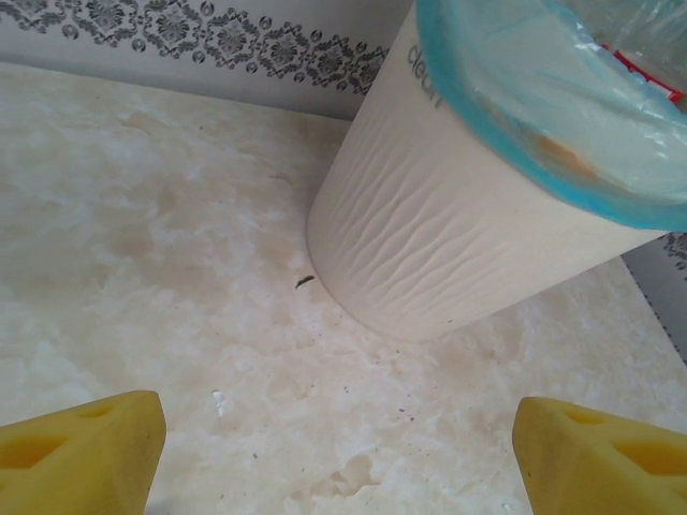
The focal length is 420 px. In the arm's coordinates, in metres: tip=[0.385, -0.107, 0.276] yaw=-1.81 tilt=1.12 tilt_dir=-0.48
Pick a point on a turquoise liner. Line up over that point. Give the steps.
Turquoise liner: at (558, 118)
Where the gripper would land: (174, 507)
Offset right in the picture ≈ 0.103 m
Offset up in the picture ≈ 0.143 m
Picture right, in the arm's axes = (cos(yaw), sin(yaw)) = (cos(-1.81), sin(-1.81)) = (-0.237, -0.972)
Picture up, in the arm's axes = (-sin(yaw), cos(yaw)) = (0.972, -0.237)
Move = offset right × picture right + offset up × picture up = 0.103 × (-0.237, -0.972) + 0.143 × (0.972, -0.237) = (0.115, -0.134) m
New position = tip + move = (0.385, -0.107) + (0.115, -0.134) = (0.500, -0.241) m
Length of the move = √(0.115² + (-0.134)²) = 0.177 m
Already lined up (within 0.02 m)? 0.177 ≥ 0.02, so no
